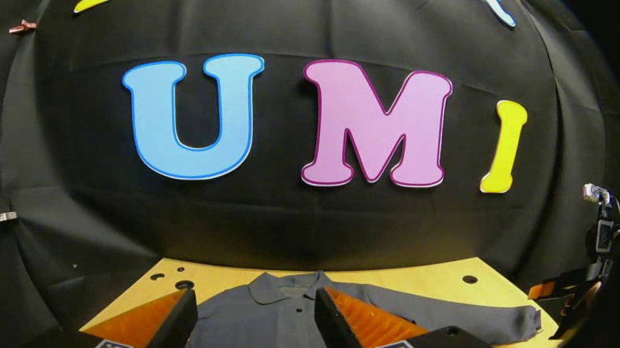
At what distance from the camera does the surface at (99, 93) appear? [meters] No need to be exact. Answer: 0.43 meters
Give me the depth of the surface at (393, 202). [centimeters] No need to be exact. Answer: 59 centimeters
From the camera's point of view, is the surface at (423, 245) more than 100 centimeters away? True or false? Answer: False
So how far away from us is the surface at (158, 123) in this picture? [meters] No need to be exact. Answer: 0.47 meters
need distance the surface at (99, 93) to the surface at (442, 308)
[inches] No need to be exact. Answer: 41 inches
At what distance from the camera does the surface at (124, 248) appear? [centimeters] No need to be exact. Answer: 58 centimeters
